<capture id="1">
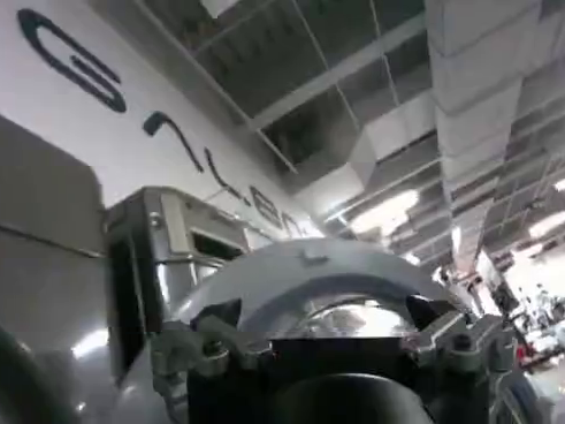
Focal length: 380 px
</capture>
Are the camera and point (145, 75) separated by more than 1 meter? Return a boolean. true
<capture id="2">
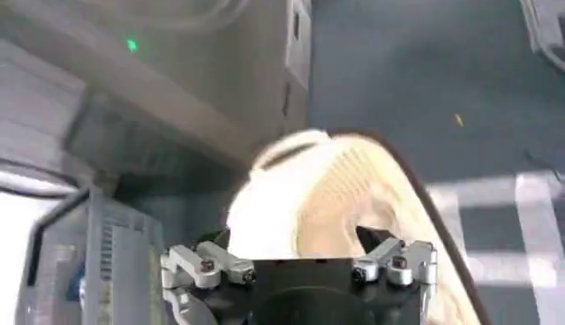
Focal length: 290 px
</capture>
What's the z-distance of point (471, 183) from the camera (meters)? 0.57 meters
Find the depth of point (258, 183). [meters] 0.57 meters
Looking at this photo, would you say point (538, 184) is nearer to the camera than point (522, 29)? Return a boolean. true
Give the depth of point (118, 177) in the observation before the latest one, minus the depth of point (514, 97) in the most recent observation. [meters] 1.47 meters
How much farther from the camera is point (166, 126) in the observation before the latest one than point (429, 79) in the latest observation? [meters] 2.19 meters
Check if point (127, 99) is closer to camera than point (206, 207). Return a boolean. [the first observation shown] false
